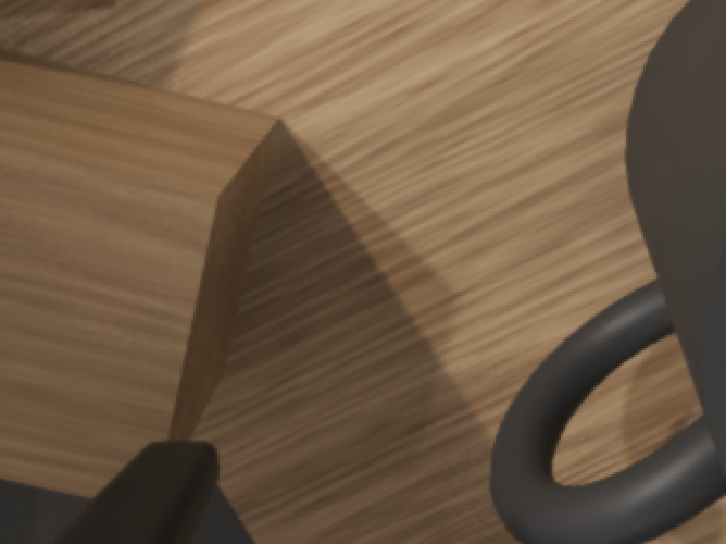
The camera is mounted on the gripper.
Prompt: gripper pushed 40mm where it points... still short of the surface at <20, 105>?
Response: yes

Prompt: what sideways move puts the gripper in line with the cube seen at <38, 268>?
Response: left 81mm

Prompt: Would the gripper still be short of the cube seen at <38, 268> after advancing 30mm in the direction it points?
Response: yes

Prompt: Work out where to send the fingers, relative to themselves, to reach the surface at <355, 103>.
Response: left 40mm, up 11mm, forward 113mm

